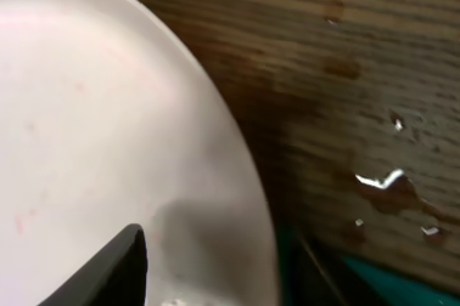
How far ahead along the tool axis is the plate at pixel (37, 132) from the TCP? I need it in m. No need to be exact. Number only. 0.05
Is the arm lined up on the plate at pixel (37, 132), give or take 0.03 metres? no
